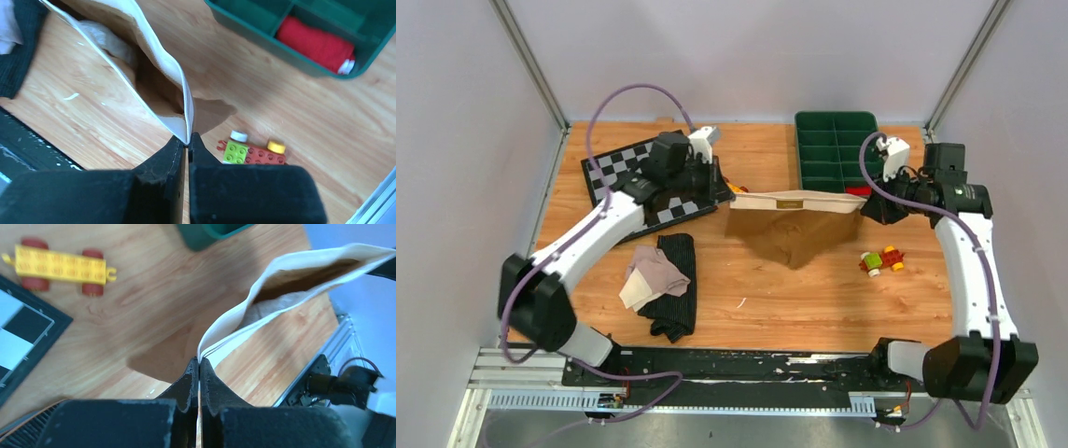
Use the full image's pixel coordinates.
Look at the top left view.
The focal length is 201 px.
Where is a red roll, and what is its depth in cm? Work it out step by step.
Location: (317, 44)
Endpoints: (280, 25), (354, 64)
Apparent size = √((354 - 280)² + (64 - 25)²) = 84 px
Real size ≈ 11.0 cm
Depth = focal length · real size / apparent size = 201 · 11.0 / 84 = 26.3 cm
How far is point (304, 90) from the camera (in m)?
0.333
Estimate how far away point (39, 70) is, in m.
0.411
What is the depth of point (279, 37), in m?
0.285
